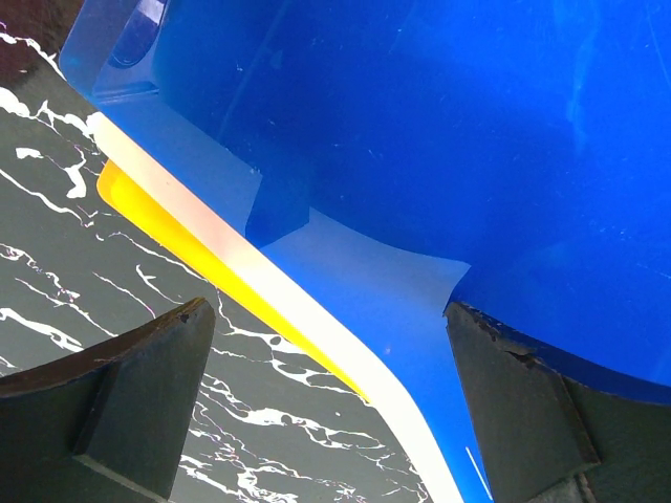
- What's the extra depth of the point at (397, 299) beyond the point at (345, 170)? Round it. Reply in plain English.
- The depth gap between the point at (345, 170) and the farther point at (397, 299) is 2cm.
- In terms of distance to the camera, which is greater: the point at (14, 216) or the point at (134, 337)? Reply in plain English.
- Between the point at (14, 216) and the point at (134, 337), the more distant from the lens is the point at (14, 216).
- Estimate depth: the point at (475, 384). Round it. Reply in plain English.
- By my estimate, the point at (475, 384) is 12cm from the camera.
